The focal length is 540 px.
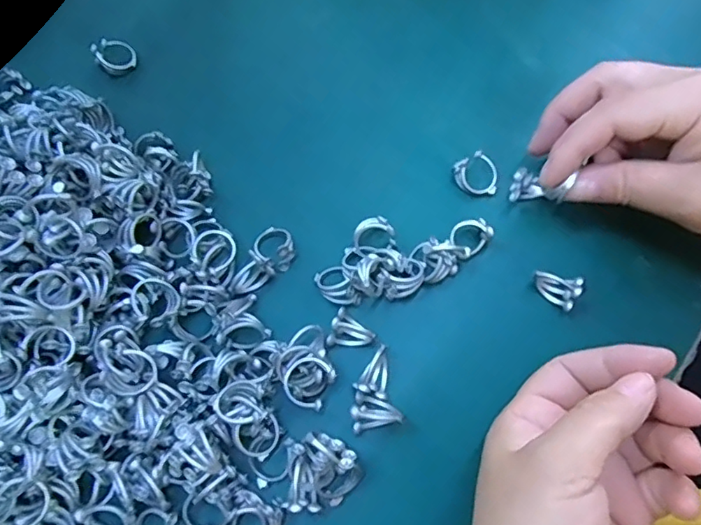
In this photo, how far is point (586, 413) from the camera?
19.9 cm

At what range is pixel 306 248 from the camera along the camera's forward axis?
0.947 ft

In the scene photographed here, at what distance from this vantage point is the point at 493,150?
1.008ft

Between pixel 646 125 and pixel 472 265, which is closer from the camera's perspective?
pixel 646 125

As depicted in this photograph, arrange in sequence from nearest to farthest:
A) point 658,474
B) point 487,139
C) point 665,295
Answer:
point 658,474 → point 665,295 → point 487,139

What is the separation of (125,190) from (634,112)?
0.775 ft

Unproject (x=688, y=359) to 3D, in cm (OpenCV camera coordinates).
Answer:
(16.5, 4.7, 26.4)

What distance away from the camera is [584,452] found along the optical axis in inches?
7.43

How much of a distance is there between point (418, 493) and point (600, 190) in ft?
0.55

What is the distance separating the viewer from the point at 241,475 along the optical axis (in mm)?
246

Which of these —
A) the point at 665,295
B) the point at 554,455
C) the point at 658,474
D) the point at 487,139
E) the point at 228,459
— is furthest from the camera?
the point at 487,139

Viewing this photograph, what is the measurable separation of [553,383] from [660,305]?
3.43 inches

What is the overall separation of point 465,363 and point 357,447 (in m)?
0.07

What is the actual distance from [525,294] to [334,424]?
4.64 inches

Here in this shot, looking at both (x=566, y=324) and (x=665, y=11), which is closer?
(x=566, y=324)

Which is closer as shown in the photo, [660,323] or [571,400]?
[571,400]

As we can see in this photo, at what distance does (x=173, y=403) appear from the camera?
0.811ft

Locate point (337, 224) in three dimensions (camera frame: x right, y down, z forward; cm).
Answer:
(-0.7, -2.1, 29.5)

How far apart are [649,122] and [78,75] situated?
311mm

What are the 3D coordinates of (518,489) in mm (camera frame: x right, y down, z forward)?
(59, 80, 190)

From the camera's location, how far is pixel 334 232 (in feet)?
0.96

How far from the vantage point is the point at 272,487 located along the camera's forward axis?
247mm

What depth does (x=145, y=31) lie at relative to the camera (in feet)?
1.11
